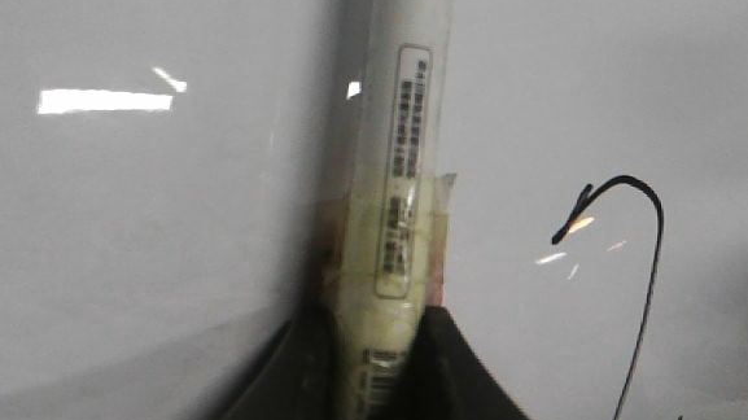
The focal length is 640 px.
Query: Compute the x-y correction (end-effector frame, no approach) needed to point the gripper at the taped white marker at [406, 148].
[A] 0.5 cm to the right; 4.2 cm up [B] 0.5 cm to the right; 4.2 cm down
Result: [A] 0.5 cm to the right; 4.2 cm up
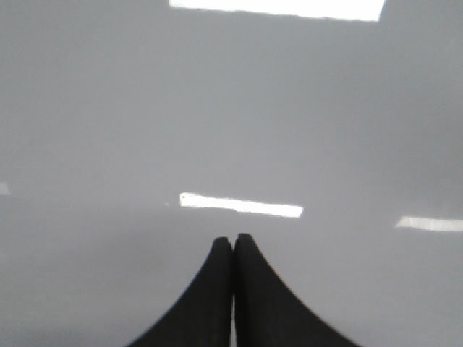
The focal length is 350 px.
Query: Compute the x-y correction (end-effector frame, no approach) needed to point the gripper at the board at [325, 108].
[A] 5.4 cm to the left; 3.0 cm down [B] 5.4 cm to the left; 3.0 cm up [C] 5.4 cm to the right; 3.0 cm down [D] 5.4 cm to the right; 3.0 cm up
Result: [D] 5.4 cm to the right; 3.0 cm up
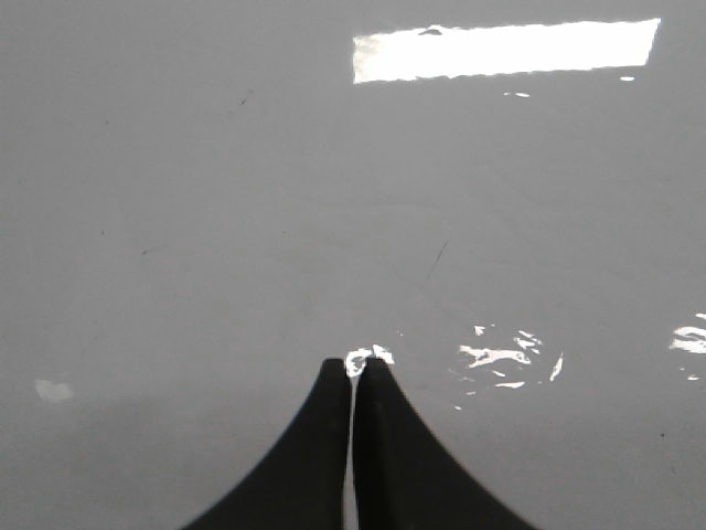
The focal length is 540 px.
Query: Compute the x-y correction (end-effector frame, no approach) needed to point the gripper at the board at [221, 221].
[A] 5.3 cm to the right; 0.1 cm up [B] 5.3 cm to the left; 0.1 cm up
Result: [B] 5.3 cm to the left; 0.1 cm up
